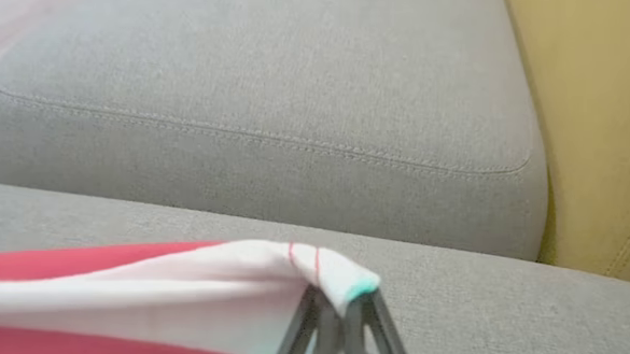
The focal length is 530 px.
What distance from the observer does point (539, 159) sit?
49.5cm

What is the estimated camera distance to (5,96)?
50.4cm

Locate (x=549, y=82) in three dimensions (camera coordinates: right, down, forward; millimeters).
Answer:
(264, -106, 607)

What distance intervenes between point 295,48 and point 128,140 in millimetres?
186

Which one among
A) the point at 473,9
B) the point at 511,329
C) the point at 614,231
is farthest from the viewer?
the point at 473,9

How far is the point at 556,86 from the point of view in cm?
58.2

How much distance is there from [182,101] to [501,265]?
0.311 meters

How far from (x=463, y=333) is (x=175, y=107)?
0.330 meters

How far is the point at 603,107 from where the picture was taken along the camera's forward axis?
0.463m

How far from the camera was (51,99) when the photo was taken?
0.496 metres

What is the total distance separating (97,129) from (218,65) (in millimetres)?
124

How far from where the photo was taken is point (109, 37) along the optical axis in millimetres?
554

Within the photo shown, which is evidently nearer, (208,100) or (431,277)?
(431,277)

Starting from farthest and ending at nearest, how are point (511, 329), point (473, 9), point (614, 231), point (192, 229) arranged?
point (473, 9) > point (614, 231) > point (192, 229) > point (511, 329)

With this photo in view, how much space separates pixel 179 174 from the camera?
1.578 feet

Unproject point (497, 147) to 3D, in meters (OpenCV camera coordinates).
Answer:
(0.164, -0.026, 0.482)

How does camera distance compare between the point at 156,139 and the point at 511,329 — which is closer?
the point at 511,329

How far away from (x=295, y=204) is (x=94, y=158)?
186mm

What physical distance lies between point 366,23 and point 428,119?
182 millimetres

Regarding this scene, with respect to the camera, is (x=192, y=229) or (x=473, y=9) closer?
(x=192, y=229)

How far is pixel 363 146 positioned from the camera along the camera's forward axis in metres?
0.467

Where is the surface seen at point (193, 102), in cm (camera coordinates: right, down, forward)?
(-10.8, -6.5, 49.0)

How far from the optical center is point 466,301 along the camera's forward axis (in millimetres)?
293
